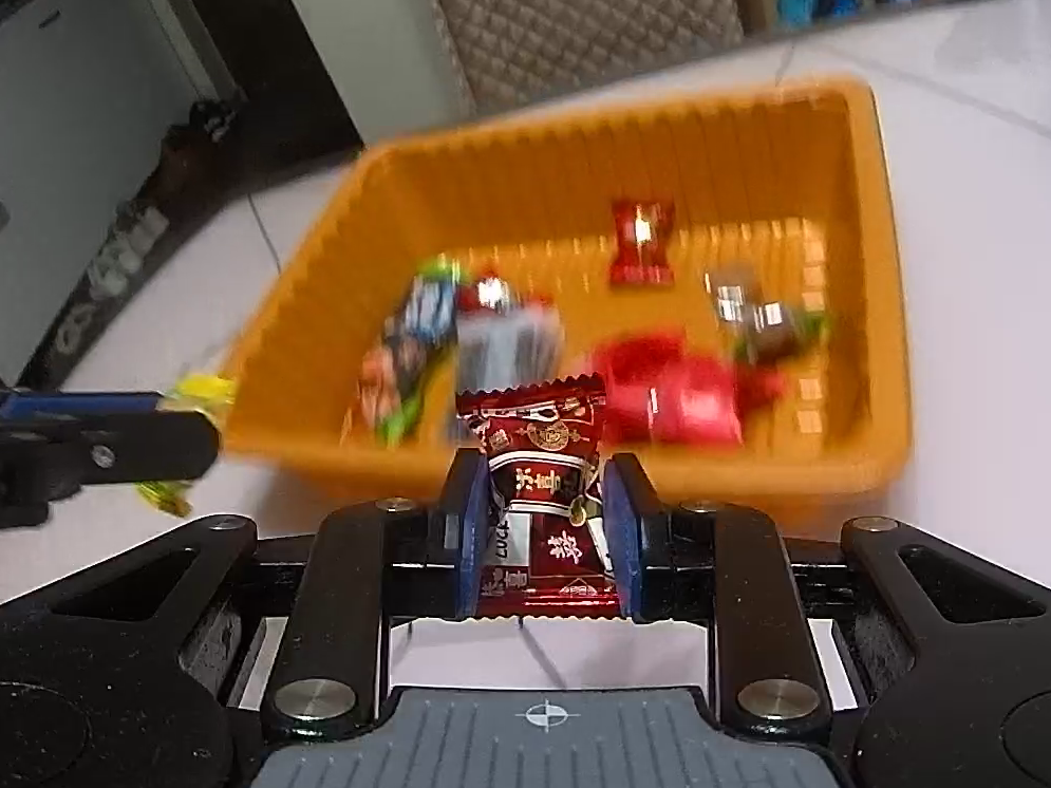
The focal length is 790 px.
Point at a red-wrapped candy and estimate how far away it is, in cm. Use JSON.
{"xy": [643, 221], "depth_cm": 38.2}
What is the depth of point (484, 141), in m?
0.407
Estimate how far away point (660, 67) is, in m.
0.548
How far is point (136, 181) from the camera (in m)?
2.535
